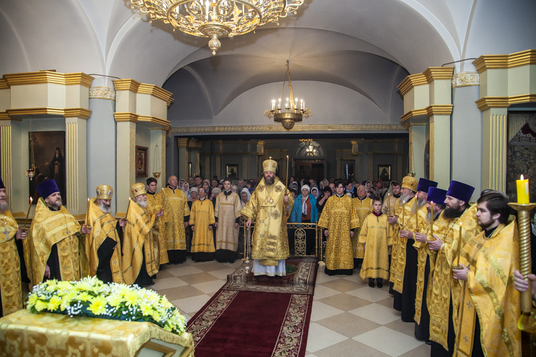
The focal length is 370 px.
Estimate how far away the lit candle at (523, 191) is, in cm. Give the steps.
Edge pixels: (522, 174), (523, 204)
Physical span ≈ 15.2 cm
Apparent span = √((523 − 522)² + (204 − 174)²) = 30 px
Depth = focal length × physical span ÷ apparent span = 370 × 15.2 ÷ 30 = 187.5 cm
